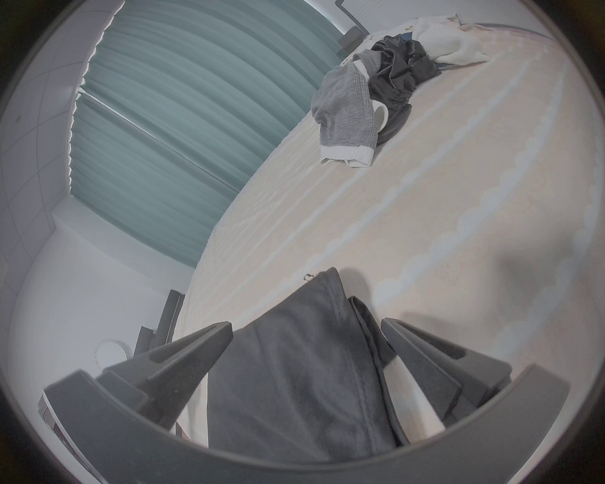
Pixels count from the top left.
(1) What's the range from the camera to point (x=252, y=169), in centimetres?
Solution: 146.8
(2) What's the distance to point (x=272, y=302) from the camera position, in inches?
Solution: 8.7
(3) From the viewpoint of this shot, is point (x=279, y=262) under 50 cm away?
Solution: Yes.
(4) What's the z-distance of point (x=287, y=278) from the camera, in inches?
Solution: 8.7
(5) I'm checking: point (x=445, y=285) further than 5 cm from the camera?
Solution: Yes.
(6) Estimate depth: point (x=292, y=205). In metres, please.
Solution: 0.321
